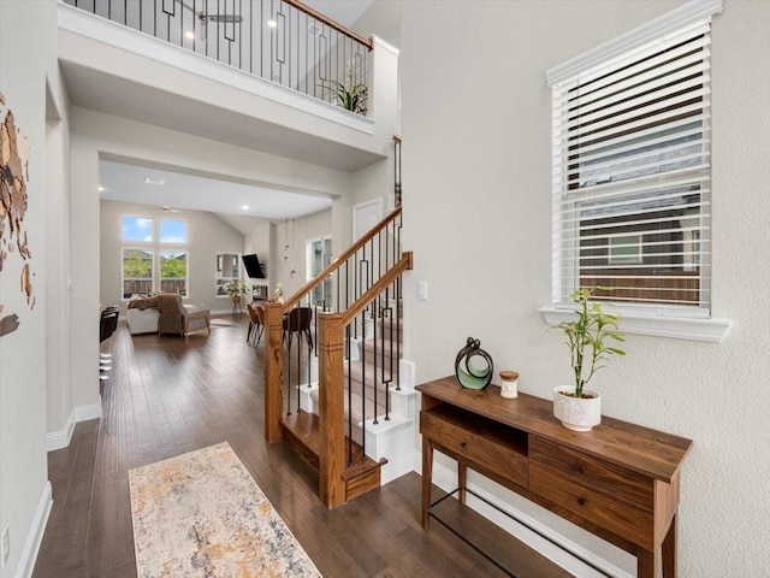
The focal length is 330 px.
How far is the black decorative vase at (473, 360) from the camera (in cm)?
189.8
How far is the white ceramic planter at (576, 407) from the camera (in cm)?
131.6
